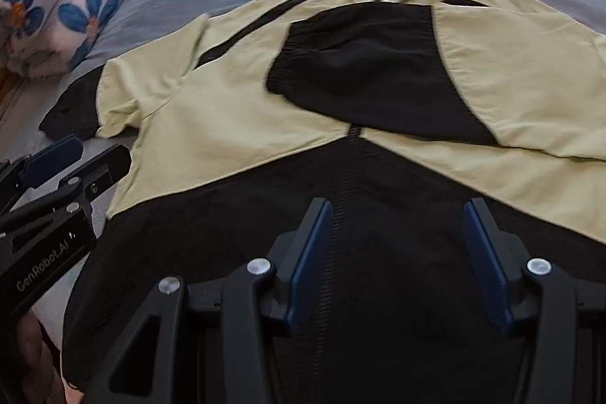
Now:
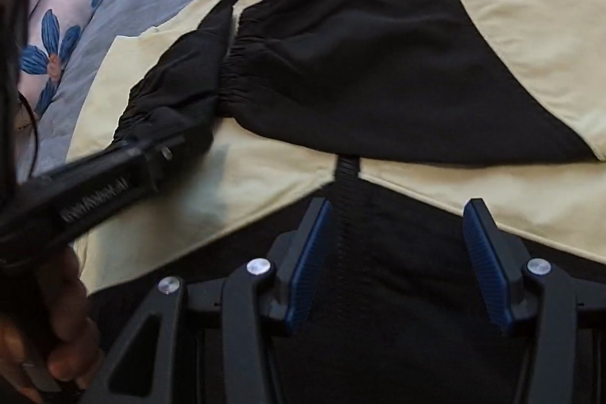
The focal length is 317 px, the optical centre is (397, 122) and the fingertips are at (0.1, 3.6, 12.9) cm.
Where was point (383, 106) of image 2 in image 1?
[379, 100]
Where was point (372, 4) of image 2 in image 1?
[380, 37]
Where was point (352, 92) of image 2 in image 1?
[361, 90]
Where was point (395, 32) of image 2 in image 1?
[392, 58]
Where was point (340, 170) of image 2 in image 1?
[349, 132]
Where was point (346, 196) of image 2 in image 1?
[350, 146]
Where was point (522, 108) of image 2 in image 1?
[459, 111]
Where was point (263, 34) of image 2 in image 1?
[305, 43]
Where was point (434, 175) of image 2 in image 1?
[403, 140]
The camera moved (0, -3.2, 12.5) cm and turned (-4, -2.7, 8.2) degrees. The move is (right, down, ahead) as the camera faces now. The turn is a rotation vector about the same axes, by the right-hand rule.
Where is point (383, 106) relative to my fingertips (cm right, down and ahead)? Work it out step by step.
Match in image 1: (379, 100)
Lens distortion: small
Without the rotation = (379, 100) rotated by (4, 2.7, -8.2) degrees = (389, 79)
Parallax in y = 79 - 106 = -27 px
Pixels from centre = 79 - 122 = -43 px
Depth = (focal length * move down - pixels from centre * move ahead) / parallax = (317 * (-3.2) - (-43) * 12.5) / (-27) = (-1014.4 - (-537.5)) / (-27) = -476.9 / (-27) = 17.7 cm
Right of the camera = (x - centre x) * depth / focal length = (383 - 397) * 17.7 / 317 = -0.8 cm
Down from the camera = (y - centre y) * depth / focal length = (106 - 122) * 17.7 / 317 = -0.9 cm
Offset = (right, down, depth) - fingertips = (-0.8, -0.9, 17.7) - (0.1, 3.6, 12.9) = (-0.9, -4.5, 4.8) cm
Would the fingertips close on that exact spot? no
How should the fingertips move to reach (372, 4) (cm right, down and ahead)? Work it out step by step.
Match in image 1: (380, 37)
Lens distortion: too large to triangulate
Depth by eye ~ 22.4 cm
Right of the camera ~ -1.8 cm
Down from the camera ~ -8.8 cm
Offset = (right, down, depth) - fingertips = (-1.8, -8.8, 22.4) - (0.1, 3.6, 12.9) = (-1.9, -12.4, 9.5) cm
Would the fingertips close on that exact spot? no
